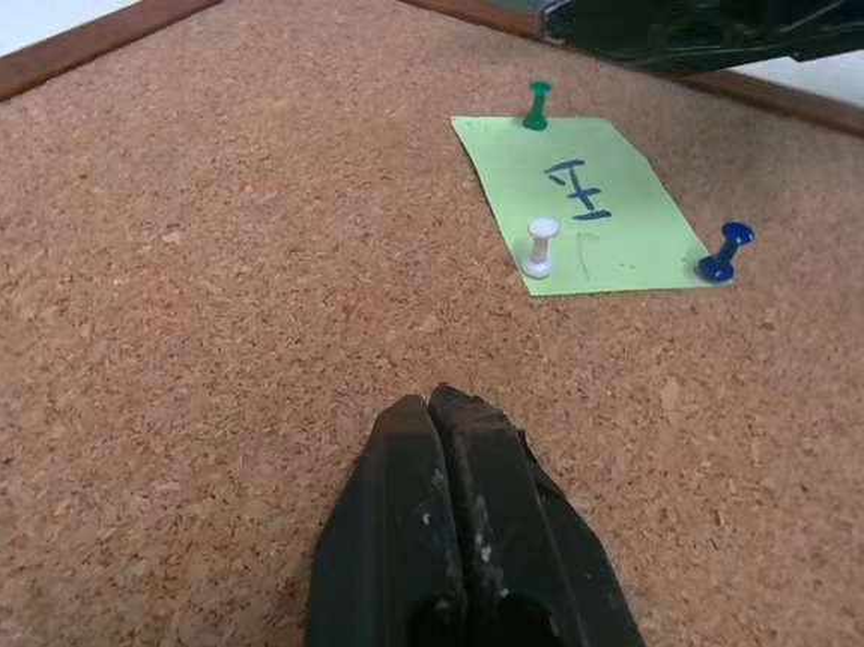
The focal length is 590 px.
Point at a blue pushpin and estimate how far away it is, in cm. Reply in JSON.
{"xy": [722, 251], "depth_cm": 13.5}
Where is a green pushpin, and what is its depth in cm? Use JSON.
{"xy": [538, 105], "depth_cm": 17.6}
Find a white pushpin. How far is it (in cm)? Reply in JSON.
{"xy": [541, 245], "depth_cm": 13.1}
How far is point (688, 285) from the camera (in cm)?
13.8
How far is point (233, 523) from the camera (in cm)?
9.3
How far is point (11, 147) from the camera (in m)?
0.153
